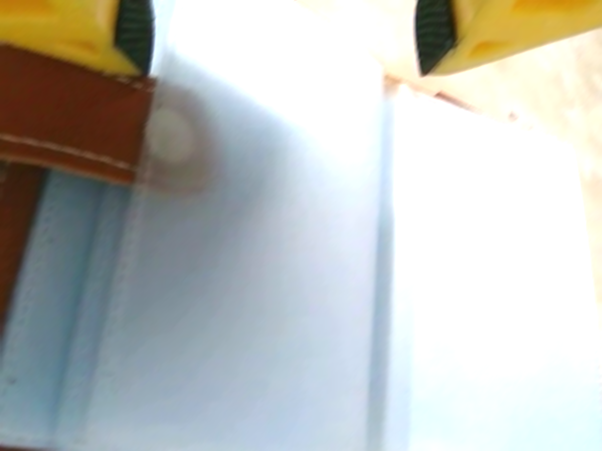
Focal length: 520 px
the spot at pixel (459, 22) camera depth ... 0.076 meters.
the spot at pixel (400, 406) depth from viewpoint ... 0.108 meters.
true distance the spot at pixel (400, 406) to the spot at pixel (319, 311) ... 0.027 meters.
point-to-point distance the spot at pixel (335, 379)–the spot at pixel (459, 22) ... 0.066 meters.
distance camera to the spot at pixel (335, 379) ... 0.101 meters.
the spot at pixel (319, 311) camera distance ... 0.103 meters.
